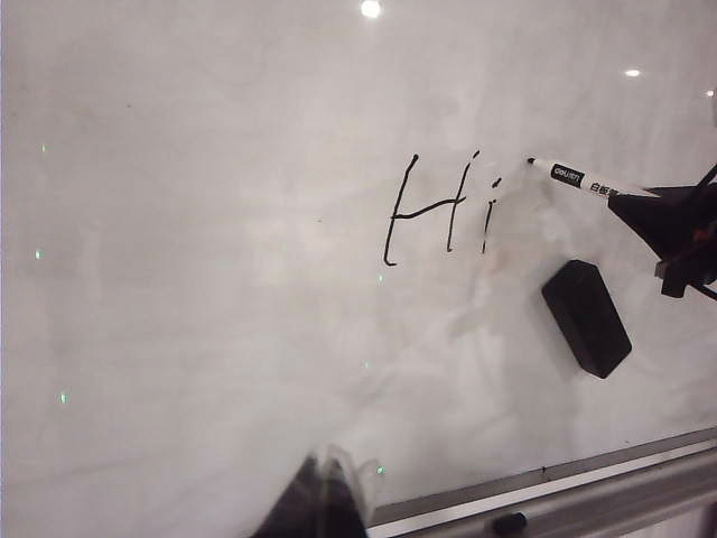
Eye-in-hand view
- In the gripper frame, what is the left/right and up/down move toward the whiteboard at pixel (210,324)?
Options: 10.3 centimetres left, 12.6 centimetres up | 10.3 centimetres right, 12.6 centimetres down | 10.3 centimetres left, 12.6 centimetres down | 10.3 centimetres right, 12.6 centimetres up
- 10.3 centimetres left, 12.6 centimetres down
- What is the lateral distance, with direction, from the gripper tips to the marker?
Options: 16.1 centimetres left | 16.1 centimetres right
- 16.1 centimetres right
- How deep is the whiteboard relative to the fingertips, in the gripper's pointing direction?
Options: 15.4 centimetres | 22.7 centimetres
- 22.7 centimetres
